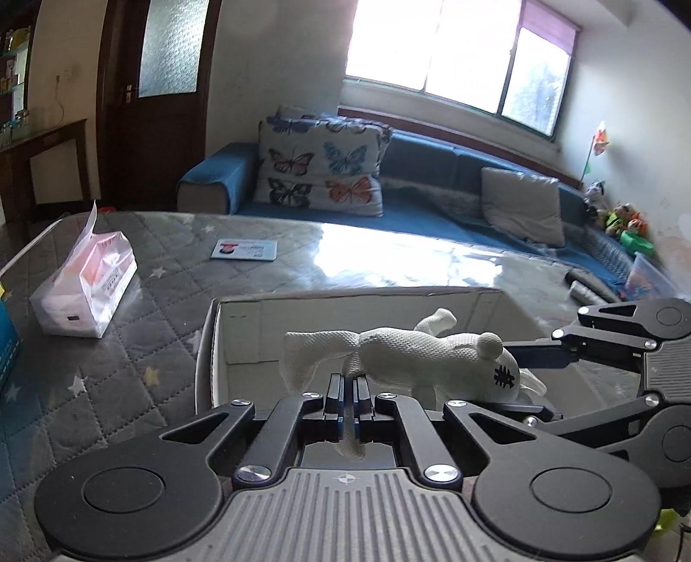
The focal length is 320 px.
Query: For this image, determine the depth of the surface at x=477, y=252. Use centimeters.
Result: 55.7 cm
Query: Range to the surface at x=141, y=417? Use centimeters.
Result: 20.1 cm
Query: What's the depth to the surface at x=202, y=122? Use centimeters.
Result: 156.9 cm
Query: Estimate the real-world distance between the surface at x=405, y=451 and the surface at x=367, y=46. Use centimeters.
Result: 279.6 cm
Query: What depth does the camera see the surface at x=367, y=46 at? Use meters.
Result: 1.936 m
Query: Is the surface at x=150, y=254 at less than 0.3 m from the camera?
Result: no
